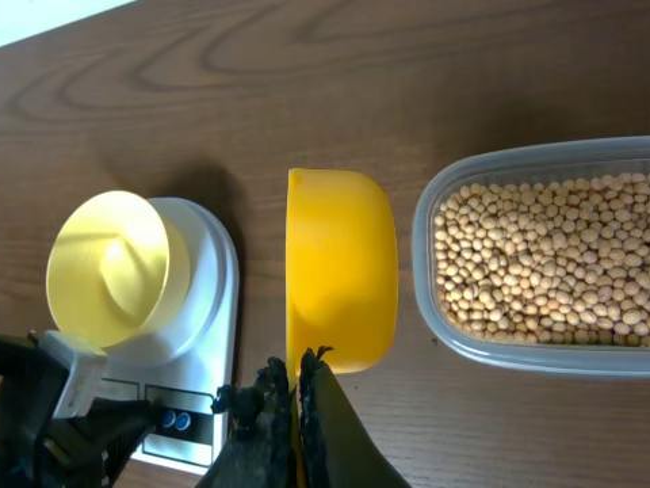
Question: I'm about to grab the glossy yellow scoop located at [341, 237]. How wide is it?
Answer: 0.029m

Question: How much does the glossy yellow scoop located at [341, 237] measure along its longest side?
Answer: 0.054m

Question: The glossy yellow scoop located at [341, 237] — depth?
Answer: 0.110m

